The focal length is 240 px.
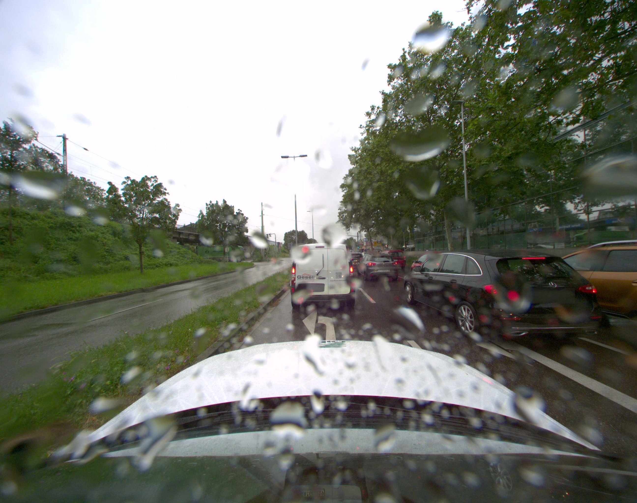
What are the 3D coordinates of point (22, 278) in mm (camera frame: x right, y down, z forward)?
(-15966, 1504, 12658)

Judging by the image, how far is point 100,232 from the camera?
24720mm

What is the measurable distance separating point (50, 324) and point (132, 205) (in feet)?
31.4

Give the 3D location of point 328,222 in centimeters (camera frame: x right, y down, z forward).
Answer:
(14, -71, 614)

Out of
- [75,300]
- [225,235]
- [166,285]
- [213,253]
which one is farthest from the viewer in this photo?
[213,253]

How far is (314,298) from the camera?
19.8 ft

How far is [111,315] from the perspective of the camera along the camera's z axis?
705 centimetres

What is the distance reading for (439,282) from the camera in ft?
16.6

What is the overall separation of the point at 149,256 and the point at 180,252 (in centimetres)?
657

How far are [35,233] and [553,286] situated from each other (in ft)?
97.6

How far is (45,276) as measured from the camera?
45.5 ft

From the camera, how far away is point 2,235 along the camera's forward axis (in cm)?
1621

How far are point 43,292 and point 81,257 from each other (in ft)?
36.9

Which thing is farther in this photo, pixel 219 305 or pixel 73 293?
pixel 73 293

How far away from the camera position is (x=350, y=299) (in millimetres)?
6038

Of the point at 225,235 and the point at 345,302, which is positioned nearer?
the point at 345,302

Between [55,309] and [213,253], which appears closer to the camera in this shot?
[55,309]

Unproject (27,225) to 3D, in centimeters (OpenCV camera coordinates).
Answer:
(-2323, -194, 1876)

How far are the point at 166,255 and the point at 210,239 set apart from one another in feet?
17.0

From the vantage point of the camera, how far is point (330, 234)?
20.3 feet

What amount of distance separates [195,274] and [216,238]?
58.2 feet

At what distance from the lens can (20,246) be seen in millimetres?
15476

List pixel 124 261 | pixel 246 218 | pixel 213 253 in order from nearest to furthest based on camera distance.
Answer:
1. pixel 124 261
2. pixel 246 218
3. pixel 213 253
